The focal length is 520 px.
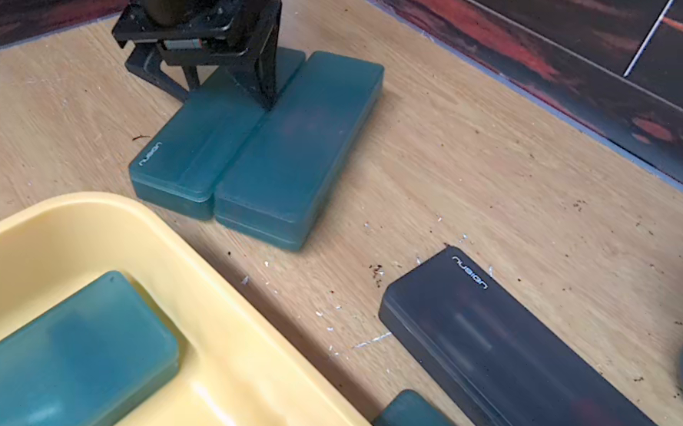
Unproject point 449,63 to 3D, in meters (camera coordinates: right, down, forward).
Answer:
(0.106, -0.147, 0.587)

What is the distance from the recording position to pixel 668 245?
45.6 cm

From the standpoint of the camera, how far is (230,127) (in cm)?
40.0

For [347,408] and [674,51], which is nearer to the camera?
[347,408]

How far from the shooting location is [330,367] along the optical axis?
0.32 metres

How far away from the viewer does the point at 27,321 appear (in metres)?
0.28

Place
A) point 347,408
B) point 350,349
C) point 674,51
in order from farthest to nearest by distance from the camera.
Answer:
1. point 674,51
2. point 350,349
3. point 347,408

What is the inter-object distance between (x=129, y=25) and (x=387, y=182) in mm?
234

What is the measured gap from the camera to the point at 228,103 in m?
0.42

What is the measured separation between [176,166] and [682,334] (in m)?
0.36

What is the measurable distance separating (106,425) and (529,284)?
0.30m

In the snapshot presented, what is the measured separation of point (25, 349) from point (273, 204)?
17.8 centimetres

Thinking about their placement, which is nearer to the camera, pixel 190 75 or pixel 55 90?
pixel 190 75

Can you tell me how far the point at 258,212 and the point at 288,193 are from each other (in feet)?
0.09

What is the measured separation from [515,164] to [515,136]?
0.04 meters

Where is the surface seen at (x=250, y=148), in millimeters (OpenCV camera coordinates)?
(-71, -46, 387)

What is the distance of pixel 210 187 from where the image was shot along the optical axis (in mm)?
359

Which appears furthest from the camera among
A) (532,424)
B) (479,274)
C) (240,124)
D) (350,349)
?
(240,124)

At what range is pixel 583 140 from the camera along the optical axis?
1.745 ft

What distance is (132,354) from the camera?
26.6 cm

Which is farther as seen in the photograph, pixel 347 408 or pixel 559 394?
pixel 559 394

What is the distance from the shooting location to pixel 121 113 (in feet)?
1.45

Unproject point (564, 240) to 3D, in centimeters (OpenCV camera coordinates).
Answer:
(16.1, 2.0, 43.9)
